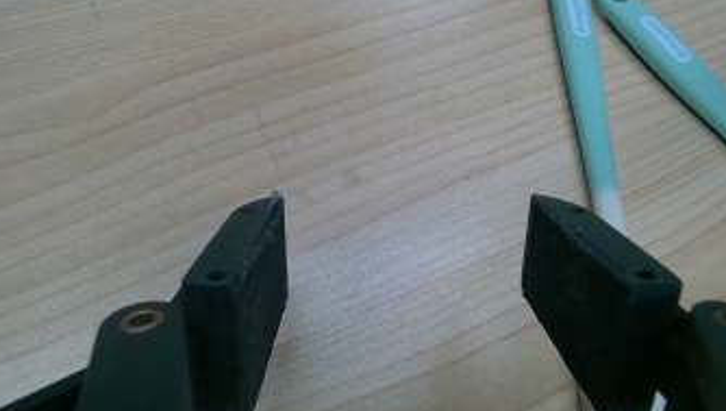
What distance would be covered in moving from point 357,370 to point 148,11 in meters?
0.145

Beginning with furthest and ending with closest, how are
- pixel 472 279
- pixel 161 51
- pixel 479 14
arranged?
pixel 479 14 > pixel 161 51 > pixel 472 279

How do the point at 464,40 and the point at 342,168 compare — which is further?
the point at 464,40

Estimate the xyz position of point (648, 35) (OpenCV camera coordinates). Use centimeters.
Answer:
(10.8, -6.4, 17.8)

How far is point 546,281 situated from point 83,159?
135 mm

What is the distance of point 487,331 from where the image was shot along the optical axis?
13.3 cm

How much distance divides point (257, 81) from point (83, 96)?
5.7 centimetres

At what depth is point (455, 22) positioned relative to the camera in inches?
7.15

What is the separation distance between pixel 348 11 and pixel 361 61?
2.5cm

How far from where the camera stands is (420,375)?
0.127 m

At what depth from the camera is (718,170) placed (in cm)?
16.4

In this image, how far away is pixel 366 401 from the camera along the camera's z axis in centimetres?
12.3

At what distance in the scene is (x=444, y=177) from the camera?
15.3 centimetres

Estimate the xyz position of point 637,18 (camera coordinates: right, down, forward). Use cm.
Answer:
(10.6, -7.2, 18.1)

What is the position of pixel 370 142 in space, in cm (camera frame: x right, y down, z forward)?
(0.2, -2.1, 15.5)

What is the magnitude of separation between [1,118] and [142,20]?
0.057 meters

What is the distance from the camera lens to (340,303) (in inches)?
5.22

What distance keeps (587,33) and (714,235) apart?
8.3cm

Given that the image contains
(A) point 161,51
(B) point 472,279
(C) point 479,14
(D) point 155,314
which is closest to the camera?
(D) point 155,314

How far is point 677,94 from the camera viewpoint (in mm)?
177

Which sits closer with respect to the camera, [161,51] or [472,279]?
[472,279]

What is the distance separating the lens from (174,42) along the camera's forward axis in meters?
0.165
